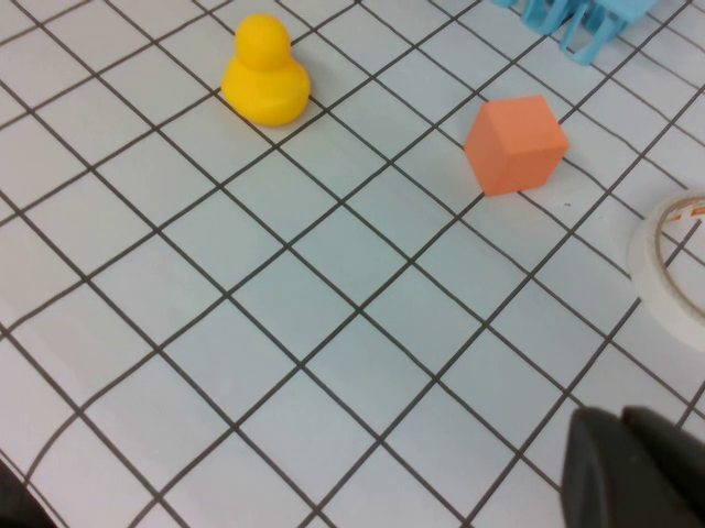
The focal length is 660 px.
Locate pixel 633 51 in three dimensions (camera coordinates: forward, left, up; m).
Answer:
(0.460, -0.199, 0.152)

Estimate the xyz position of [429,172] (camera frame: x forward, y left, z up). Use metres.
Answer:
(0.377, -0.048, 0.056)

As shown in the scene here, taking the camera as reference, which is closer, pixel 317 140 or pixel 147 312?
pixel 147 312

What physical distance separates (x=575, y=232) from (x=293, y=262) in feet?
0.525

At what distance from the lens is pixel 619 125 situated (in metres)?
0.421

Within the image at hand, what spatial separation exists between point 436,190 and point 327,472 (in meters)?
0.167

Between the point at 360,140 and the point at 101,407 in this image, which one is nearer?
the point at 101,407

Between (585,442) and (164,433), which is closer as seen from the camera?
(585,442)

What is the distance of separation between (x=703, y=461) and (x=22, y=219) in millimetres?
313

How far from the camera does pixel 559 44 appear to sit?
17.71 inches

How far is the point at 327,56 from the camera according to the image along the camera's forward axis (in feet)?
1.341

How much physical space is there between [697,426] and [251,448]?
8.52 inches

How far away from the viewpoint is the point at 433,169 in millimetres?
378

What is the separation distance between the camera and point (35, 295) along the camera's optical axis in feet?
1.003

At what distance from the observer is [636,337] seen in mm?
346

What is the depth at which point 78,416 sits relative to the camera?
0.282 m

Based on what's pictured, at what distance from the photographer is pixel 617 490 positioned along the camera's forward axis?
8.5 cm

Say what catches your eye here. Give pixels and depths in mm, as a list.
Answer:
- rack (585, 23): 454 mm
- orange cube (516, 142): 347 mm
